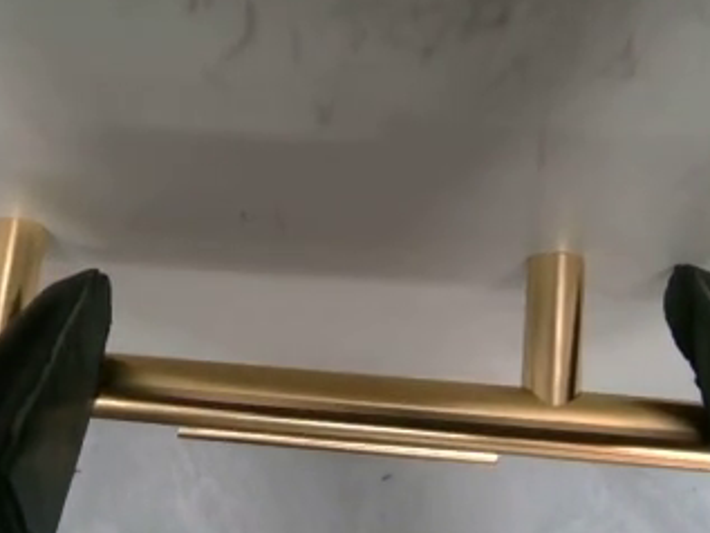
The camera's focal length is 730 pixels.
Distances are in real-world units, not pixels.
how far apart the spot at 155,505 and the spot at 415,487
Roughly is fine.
18 cm
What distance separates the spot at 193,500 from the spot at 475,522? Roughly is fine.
20 cm
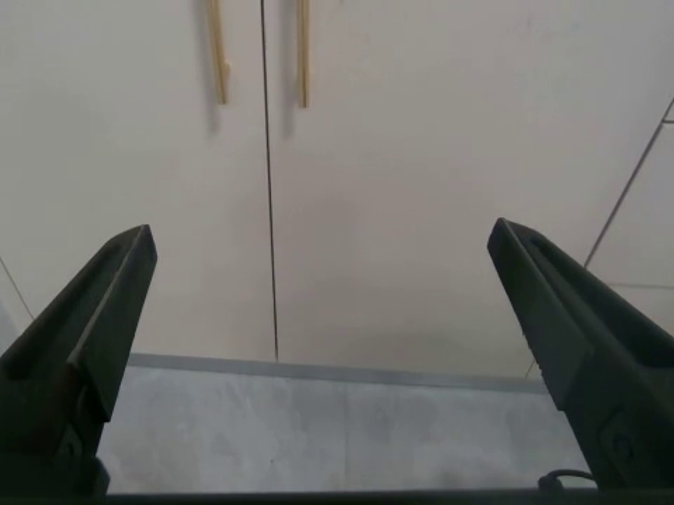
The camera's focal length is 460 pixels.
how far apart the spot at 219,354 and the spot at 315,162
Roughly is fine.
38 cm
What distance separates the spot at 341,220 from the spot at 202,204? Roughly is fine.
17 cm
